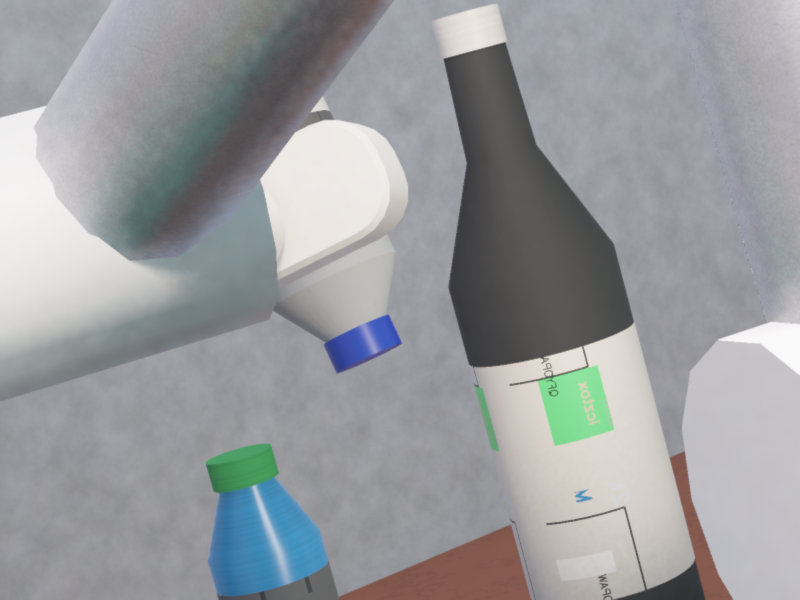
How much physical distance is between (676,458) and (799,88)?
12.481 feet

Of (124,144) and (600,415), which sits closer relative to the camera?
(124,144)

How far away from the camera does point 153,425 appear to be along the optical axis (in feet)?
11.813

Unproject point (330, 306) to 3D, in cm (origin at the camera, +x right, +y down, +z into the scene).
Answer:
(-2.8, 0.3, 82.1)

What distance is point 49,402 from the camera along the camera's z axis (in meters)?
3.501

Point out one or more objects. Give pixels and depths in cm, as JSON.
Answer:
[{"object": "bottle", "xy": [555, 353], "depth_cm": 86.8}]

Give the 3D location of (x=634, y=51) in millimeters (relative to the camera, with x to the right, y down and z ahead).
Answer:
(486, -515, 4208)

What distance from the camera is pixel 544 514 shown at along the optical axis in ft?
2.898

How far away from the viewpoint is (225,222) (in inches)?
23.25

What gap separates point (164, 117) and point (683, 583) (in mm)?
430

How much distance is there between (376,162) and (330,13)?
0.698 feet

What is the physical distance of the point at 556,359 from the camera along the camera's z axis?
0.868 meters

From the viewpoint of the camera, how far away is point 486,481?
3.963m

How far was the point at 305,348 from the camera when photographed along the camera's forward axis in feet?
12.363

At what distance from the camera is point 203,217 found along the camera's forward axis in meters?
0.576

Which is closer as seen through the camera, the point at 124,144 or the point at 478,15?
the point at 124,144

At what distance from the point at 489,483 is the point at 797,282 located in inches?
139.96

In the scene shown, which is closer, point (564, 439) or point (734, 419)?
point (734, 419)
